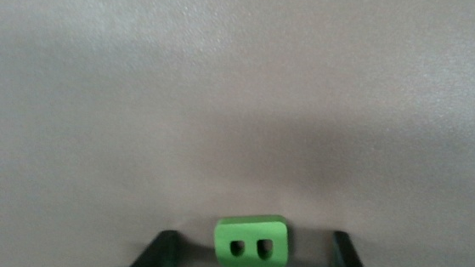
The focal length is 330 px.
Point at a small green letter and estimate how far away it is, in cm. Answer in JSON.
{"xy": [251, 241], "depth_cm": 13.9}
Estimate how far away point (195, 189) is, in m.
0.145
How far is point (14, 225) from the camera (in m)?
0.147
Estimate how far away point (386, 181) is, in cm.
14.5
